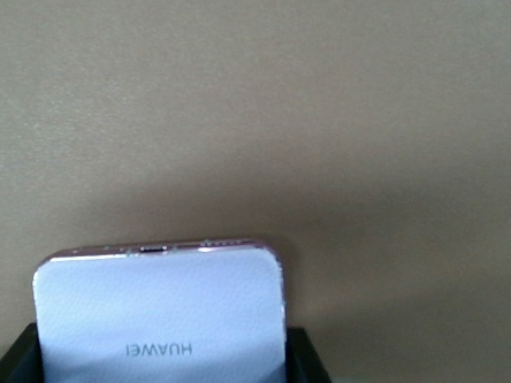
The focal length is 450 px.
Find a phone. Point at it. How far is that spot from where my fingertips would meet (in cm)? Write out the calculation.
Where the fingertips would meet: pixel (171, 342), depth ≈ 16.4 cm
Phone: pixel (164, 334), depth ≈ 12.9 cm
Ahead = object depth − fingertip depth = 12.9 − 16.4 = -3.5 cm
Right of the fingertips ≈ 0.0 cm
Down from the fingertips ≈ -1.5 cm
Distance = √(ahead² + right² + down²) = √((-3.5)² + 0.0² + (-1.5)²) = 3.8 cm
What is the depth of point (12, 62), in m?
0.149
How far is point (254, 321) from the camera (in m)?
0.129
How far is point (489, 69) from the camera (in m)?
0.146
